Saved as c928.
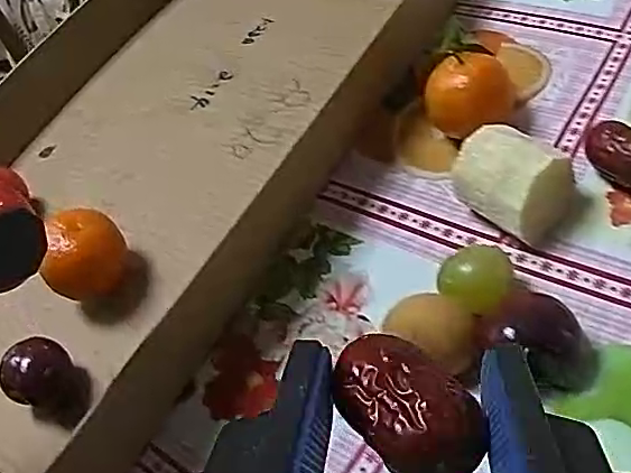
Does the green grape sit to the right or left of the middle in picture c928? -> Right.
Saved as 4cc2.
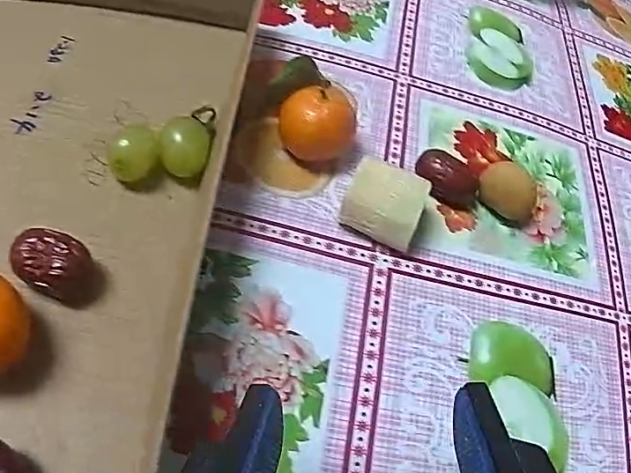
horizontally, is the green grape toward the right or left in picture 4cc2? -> Left.
